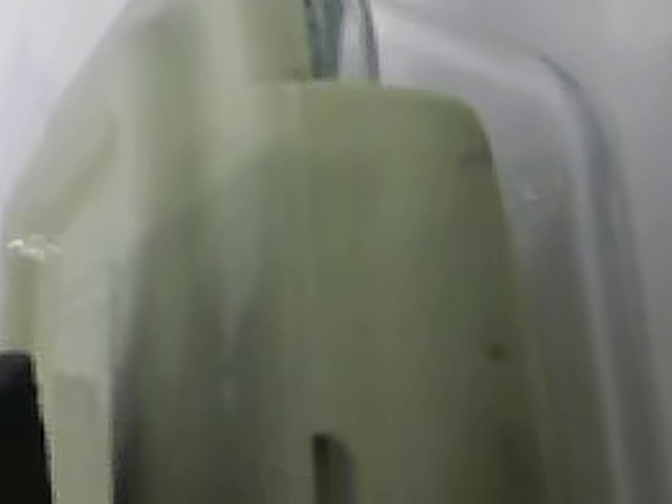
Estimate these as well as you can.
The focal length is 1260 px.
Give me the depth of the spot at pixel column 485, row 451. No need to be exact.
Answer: 5 in, roughly.
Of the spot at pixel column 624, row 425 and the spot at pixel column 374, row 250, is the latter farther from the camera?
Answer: No.
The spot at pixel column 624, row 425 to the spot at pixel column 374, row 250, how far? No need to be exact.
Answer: Roughly 2 in in a straight line.
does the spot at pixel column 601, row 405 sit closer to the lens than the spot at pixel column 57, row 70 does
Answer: Yes.
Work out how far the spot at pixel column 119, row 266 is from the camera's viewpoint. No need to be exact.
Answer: Roughly 5 in from the viewpoint.
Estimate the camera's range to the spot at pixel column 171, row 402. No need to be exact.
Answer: Roughly 5 in from the viewpoint.
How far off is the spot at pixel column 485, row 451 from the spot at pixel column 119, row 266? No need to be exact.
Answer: 2 in
